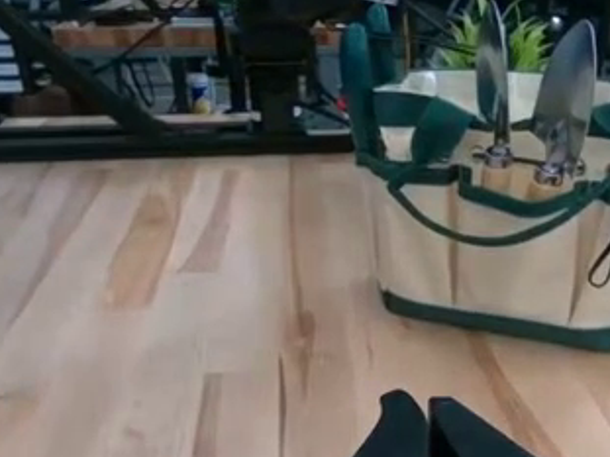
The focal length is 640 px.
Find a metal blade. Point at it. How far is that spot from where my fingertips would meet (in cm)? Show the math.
Where the fingertips would meet: pixel (439, 429), depth ~ 10.9 cm
Metal blade: pixel (565, 91), depth ~ 31.8 cm
Forward = object depth - fingertip depth = 31.8 - 10.9 = 20.9 cm
Right of the fingertips ~ 8.4 cm
Down from the fingertips ~ -13.3 cm
Straight-line distance = sqrt(forward**2 + right**2 + down**2) = sqrt(20.9**2 + 8.4**2 + (-13.3)**2) = 26.2 cm
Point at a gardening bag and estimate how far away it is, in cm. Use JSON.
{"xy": [558, 267], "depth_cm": 37.3}
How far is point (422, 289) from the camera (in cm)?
41.4
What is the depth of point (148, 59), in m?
1.586
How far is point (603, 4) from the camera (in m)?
4.496
